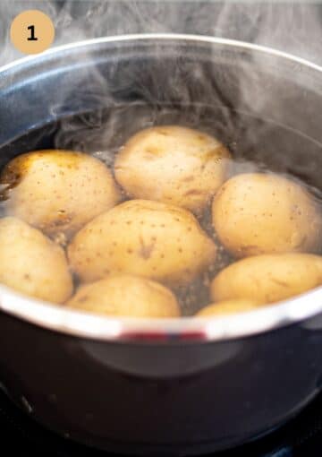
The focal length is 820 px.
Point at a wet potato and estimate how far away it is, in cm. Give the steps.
Pixel: (143, 245)
Edge pixels: (68, 246), (213, 243)
Span in pixels = sqrt((213 - 68)^2 + (246 - 243)^2) = 145 px
Physical span: about 8.2 cm
Depth = focal length * physical span / span in pixels = 820 * 8.2 / 145 = 46.4 cm
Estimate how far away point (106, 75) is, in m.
0.557
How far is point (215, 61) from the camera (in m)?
0.548
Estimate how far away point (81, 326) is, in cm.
36.1
